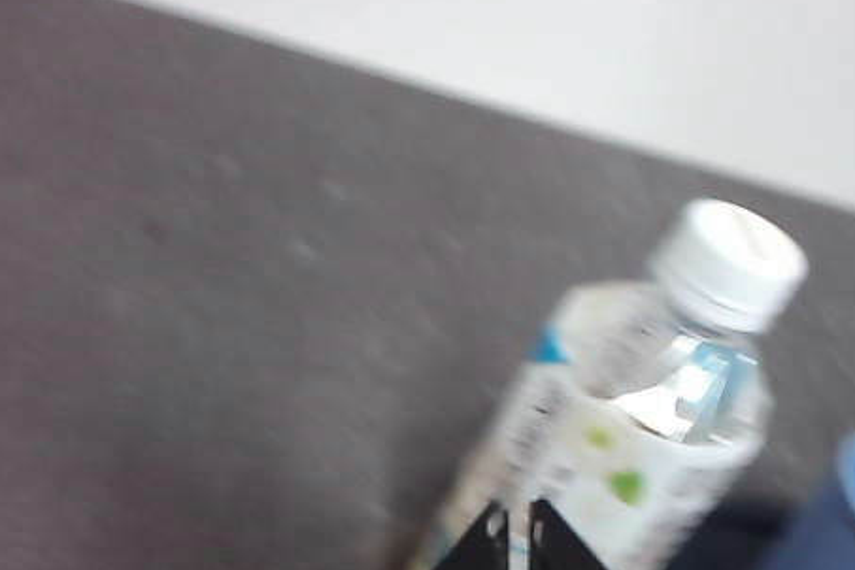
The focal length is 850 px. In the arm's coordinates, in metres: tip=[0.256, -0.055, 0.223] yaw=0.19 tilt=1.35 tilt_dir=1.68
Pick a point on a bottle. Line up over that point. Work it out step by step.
Bottle: pixel (633, 414)
Going straight down, the gripper lands: below the picture
Error right in the picture ≈ 0.037 m
Error up in the picture ≈ 0.070 m
Picture right, in the arm's axes = (cos(yaw), sin(yaw)) = (cos(0.19), sin(0.19)) = (0.982, 0.189)
Picture up, in the arm's axes = (-sin(yaw), cos(yaw)) = (-0.189, 0.982)
Move = error right × picture right + error up × picture up = 0.037 × (0.982, 0.189) + 0.070 × (-0.189, 0.982) = (0.023, 0.076) m
New position = tip + move = (0.256, -0.055) + (0.023, 0.076) = (0.279, 0.021) m
Length of the move = √(0.023² + 0.076²) = 0.079 m
Lined up already (within 0.02 m)? 0.079 ≥ 0.02, so no
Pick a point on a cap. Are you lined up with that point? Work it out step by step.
Cap: pixel (725, 265)
Going straight down, the gripper lands: below the picture
Error right in the picture ≈ 0.044 m
Error up in the picture ≈ 0.082 m
Picture right, in the arm's axes = (cos(yaw), sin(yaw)) = (cos(0.19), sin(0.19)) = (0.982, 0.189)
Picture up, in the arm's axes = (-sin(yaw), cos(yaw)) = (-0.189, 0.982)
Move = error right × picture right + error up × picture up = 0.044 × (0.982, 0.189) + 0.082 × (-0.189, 0.982) = (0.028, 0.089) m
New position = tip + move = (0.256, -0.055) + (0.028, 0.089) = (0.284, 0.034) m
Length of the move = √(0.028² + 0.089²) = 0.093 m
Lined up (within 0.02 m)? 0.093 ≥ 0.02, so no
